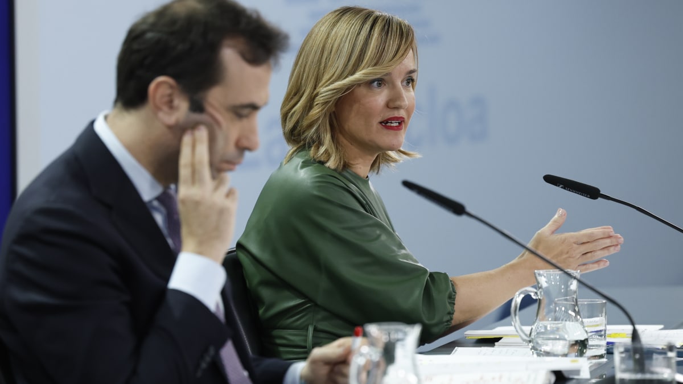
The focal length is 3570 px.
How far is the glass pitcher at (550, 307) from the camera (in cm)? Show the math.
Edges: (549, 270), (549, 356)
Real span ≈ 14.3 cm
Apparent span = 356 - 270 = 86 px
Depth = focal length · real span / apparent span = 3570 · 14.3 / 86 = 593.6 cm
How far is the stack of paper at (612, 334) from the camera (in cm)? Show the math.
Edges: (464, 332), (661, 330)
Real span ≈ 34.1 cm
Apparent span = √((661 - 464)² + (332 - 330)²) = 197 px
Depth = focal length · real span / apparent span = 3570 · 34.1 / 197 = 618.0 cm
